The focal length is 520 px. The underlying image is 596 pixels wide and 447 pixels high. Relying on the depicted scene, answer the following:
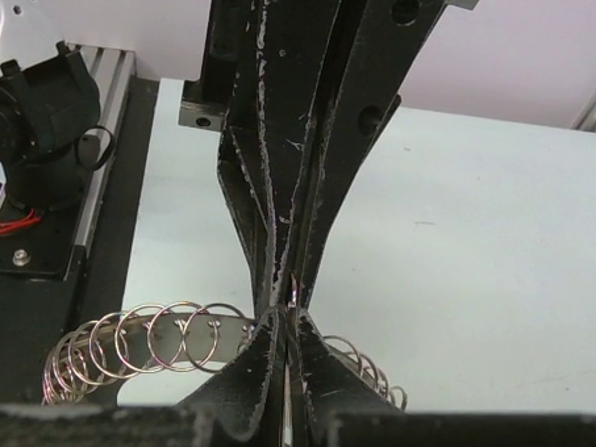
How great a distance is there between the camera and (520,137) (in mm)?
768

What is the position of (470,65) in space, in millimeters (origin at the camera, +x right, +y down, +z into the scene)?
(257, -235, 785)

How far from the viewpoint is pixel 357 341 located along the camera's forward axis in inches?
17.90

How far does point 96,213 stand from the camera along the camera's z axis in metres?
0.509

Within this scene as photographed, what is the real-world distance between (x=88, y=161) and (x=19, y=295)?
6.41 inches

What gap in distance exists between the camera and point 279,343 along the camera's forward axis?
0.112m

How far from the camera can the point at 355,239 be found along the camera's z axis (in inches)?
21.55

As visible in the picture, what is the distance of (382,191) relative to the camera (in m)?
0.613

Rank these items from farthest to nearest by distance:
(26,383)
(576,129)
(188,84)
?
(576,129), (26,383), (188,84)

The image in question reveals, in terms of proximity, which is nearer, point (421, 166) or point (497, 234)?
point (497, 234)

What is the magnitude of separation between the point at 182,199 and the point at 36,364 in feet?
0.735

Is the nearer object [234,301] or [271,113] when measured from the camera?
[271,113]

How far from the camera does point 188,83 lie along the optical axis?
0.221 meters

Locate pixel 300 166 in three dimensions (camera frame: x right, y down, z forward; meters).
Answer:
(0.001, -0.018, 0.168)

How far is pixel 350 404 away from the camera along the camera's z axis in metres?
0.079

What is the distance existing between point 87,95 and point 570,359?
49.9cm

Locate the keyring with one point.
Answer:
(161, 338)

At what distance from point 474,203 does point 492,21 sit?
0.286 meters
